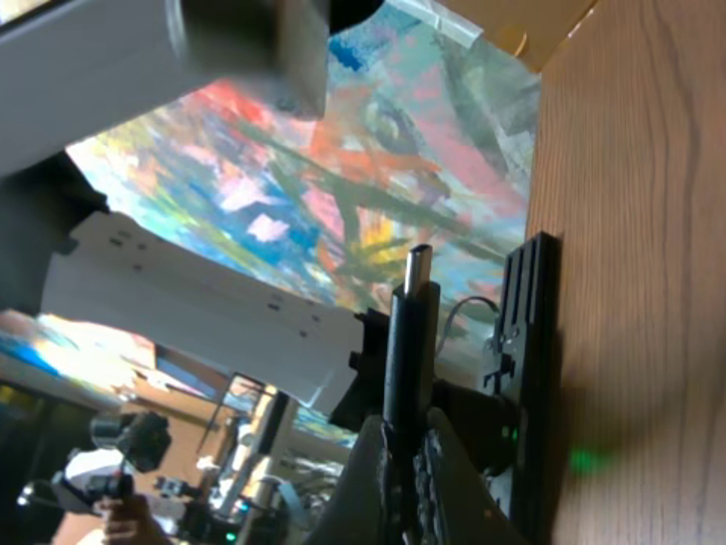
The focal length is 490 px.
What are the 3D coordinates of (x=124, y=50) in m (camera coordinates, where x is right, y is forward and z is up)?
(-0.107, 0.226, 0.100)

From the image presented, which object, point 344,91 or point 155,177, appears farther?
point 155,177

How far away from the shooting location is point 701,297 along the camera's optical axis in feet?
0.955

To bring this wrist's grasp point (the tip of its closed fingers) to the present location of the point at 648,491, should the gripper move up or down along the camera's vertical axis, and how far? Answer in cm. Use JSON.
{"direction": "down", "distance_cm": 9.3}

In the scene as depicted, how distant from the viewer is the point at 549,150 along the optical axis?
56.8 centimetres

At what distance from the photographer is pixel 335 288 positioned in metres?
1.496

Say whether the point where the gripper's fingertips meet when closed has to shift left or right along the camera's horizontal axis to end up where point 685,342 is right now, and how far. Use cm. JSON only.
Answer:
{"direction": "right", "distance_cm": 19.3}

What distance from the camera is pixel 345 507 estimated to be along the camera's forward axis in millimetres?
65

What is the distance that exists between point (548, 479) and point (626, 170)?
0.871 ft

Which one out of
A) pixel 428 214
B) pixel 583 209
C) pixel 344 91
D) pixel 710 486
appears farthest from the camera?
pixel 428 214

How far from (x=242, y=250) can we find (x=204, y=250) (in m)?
0.148

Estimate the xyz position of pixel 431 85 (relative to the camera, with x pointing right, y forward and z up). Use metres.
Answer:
(0.118, 0.826, 0.317)

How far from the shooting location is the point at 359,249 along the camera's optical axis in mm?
1292

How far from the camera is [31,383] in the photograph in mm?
4078

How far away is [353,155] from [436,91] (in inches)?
9.61

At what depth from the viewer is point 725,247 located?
28.8 centimetres

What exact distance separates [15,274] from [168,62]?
0.486ft

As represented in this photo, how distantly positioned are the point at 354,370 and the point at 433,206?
78.7cm

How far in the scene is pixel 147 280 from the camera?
0.302 meters

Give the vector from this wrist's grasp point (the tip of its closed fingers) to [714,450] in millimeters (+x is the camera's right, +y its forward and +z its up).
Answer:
(180, 152, -60)

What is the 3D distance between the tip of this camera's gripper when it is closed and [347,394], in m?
0.237

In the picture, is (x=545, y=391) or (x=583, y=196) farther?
(x=583, y=196)

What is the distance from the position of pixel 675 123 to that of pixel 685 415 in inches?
9.32

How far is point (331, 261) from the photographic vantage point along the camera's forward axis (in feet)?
4.499

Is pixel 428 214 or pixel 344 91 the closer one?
pixel 344 91

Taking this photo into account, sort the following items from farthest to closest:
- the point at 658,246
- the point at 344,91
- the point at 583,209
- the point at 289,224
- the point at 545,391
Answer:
the point at 289,224, the point at 344,91, the point at 583,209, the point at 545,391, the point at 658,246

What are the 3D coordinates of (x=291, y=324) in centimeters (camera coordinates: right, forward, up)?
(-4.6, 32.6, -3.4)
